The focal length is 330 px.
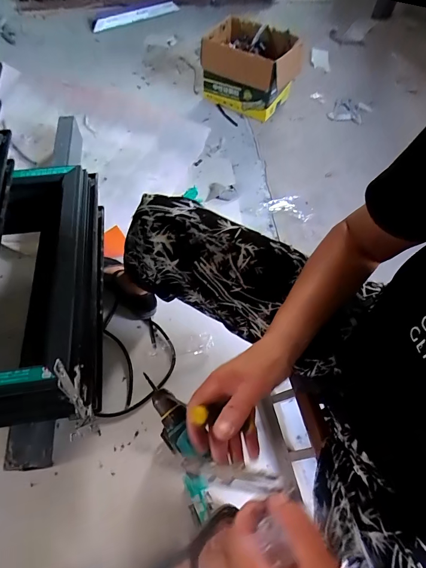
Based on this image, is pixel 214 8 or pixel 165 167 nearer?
pixel 165 167

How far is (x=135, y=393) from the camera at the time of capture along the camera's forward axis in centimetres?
84.3

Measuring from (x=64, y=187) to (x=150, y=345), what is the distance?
0.452 metres

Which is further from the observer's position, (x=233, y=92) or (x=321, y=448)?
(x=233, y=92)

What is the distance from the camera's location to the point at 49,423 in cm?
71.4

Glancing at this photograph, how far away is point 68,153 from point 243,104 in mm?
713

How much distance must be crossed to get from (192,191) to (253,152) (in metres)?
0.315

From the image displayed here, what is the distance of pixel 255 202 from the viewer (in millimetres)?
1161

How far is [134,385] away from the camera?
0.854 meters

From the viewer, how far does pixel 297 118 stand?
138.7 centimetres

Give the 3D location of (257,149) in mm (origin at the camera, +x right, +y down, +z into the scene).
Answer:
(174, -524, 1300)

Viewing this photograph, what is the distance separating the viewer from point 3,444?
0.760m

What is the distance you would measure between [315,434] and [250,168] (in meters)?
0.973

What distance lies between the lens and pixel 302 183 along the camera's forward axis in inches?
47.77

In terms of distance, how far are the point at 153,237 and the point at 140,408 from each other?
503mm

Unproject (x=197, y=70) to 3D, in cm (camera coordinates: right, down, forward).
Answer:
(-6.9, -96.4, 150.2)

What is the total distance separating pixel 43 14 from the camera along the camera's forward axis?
1.675m

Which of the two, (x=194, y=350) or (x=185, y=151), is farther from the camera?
(x=185, y=151)

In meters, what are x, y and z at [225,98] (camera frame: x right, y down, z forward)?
(0.051, -0.773, 1.386)

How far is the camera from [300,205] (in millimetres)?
1151

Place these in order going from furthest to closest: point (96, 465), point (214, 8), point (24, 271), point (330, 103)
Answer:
point (214, 8) → point (330, 103) → point (24, 271) → point (96, 465)

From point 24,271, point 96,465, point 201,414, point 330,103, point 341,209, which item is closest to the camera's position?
point 201,414

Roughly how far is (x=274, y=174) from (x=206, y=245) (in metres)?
0.878
